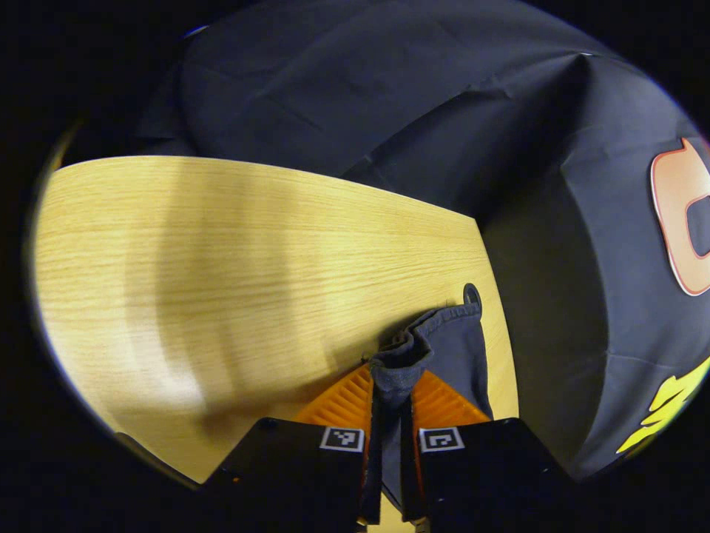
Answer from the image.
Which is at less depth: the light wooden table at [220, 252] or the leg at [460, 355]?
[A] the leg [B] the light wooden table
[B] the light wooden table
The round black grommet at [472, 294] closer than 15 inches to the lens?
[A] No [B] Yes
[B] Yes
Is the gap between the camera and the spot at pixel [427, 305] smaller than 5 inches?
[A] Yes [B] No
[B] No
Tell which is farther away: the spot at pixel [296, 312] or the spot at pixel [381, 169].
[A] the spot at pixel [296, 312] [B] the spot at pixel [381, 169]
[B] the spot at pixel [381, 169]
